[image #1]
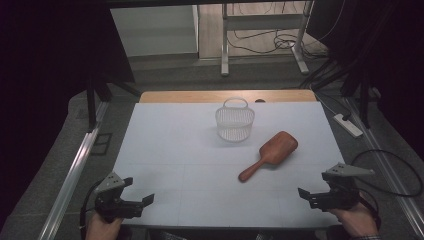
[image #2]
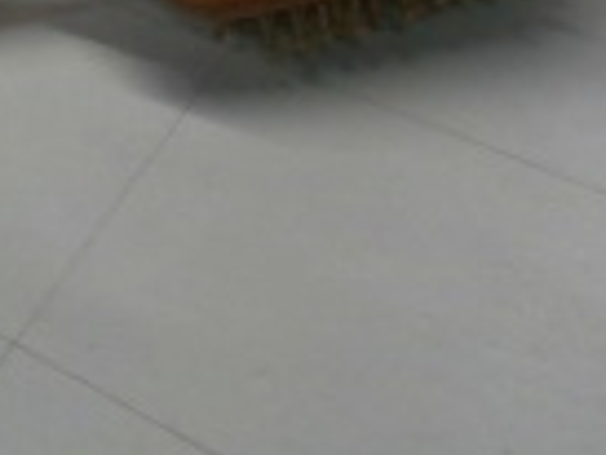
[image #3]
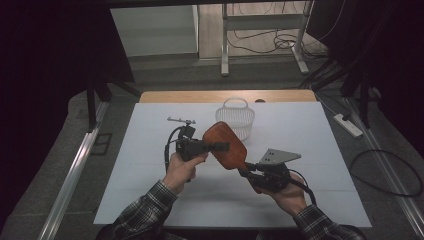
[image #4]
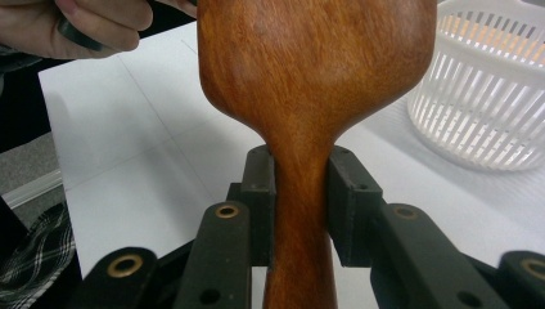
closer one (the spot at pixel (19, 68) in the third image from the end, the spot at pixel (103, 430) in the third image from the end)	spot at pixel (103, 430) in the third image from the end
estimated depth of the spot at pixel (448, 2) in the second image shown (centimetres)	23.4
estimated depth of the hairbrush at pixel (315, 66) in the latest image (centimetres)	8.3
